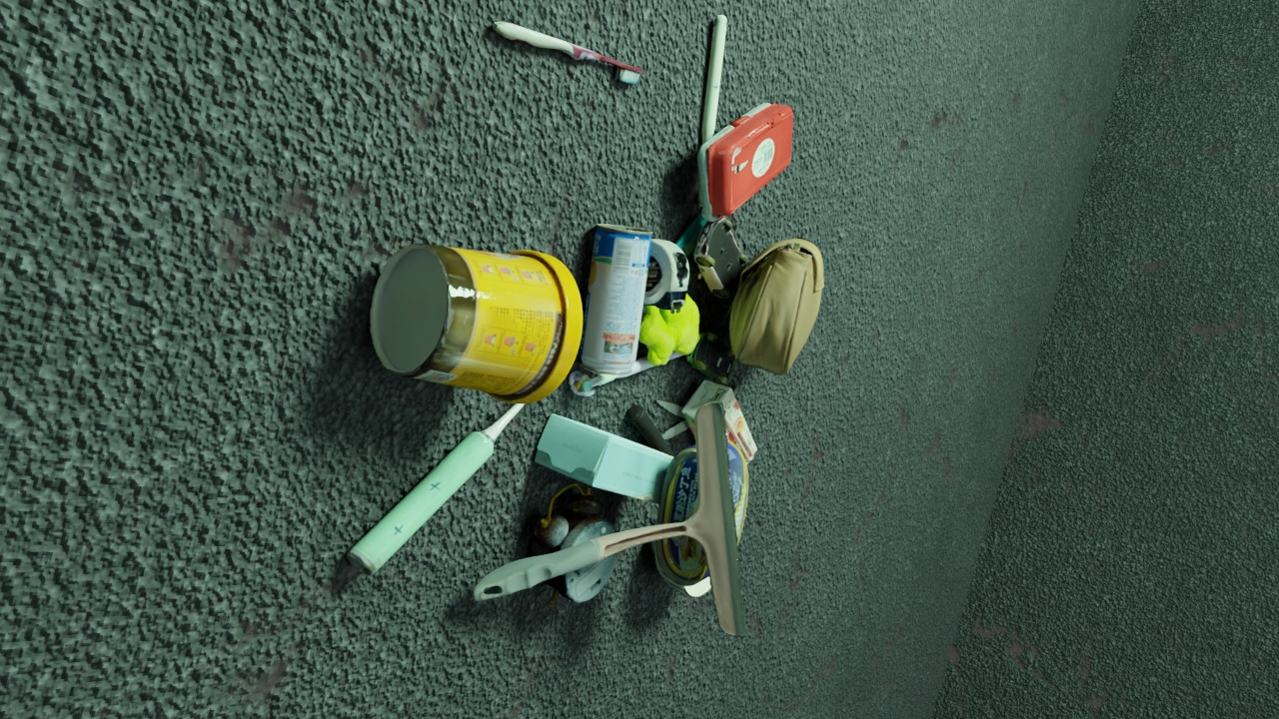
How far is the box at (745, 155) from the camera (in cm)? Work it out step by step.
Edges: (699, 194), (792, 115)
True size ≈ 13.0 cm
Apparent size = √((792 - 699)² + (194 - 115)²) = 122 px
Focal length ≈ 920 px
Distance from the camera = focal length × true size / apparent size = 920 × 13.0 / 122 = 98.0 cm
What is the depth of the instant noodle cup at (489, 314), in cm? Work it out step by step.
Edges: (369, 324), (583, 324)
True size ≈ 15.6 cm
Apparent size = 583 - 369 = 214 px
Distance from the camera = focal length × true size / apparent size = 920 × 15.6 / 214 = 67.1 cm
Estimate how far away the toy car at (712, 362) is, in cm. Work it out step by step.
Edges: (687, 354), (732, 386)
True size ≈ 6.2 cm
Apparent size = √((732 - 687)² + (386 - 354)²) = 55 px
Distance from the camera = focal length × true size / apparent size = 920 × 6.2 / 55 = 103.7 cm
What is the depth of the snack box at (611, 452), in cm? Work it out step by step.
Edges: (539, 437), (661, 482)
True size ≈ 12.8 cm
Apparent size = √((661 - 539)² + (482 - 437)²) = 130 px
Distance from the camera = focal length × true size / apparent size = 920 × 12.8 / 130 = 90.6 cm
